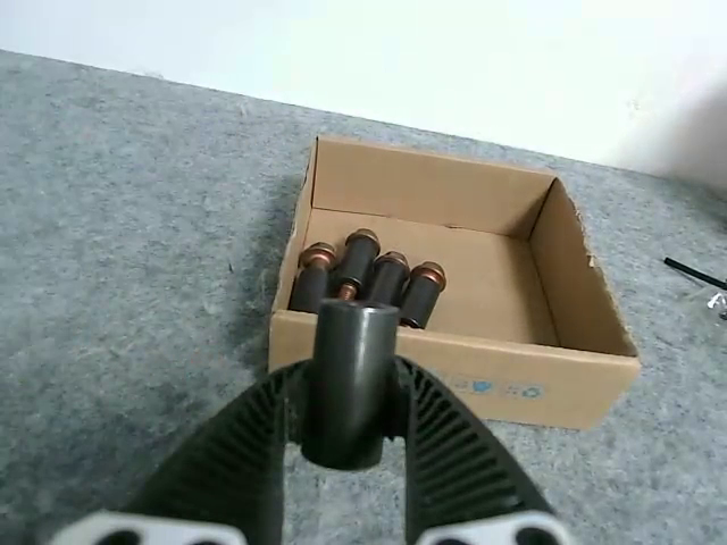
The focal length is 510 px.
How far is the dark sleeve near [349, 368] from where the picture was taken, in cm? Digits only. 11.6
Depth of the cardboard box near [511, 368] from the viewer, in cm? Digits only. 20.7
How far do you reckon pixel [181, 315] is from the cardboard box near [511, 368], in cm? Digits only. 15.7
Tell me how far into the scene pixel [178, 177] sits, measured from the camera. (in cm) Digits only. 33.4
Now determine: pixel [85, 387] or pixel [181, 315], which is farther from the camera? pixel [181, 315]
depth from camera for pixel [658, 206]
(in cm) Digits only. 41.7
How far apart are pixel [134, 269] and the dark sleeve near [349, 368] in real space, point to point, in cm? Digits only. 19.4
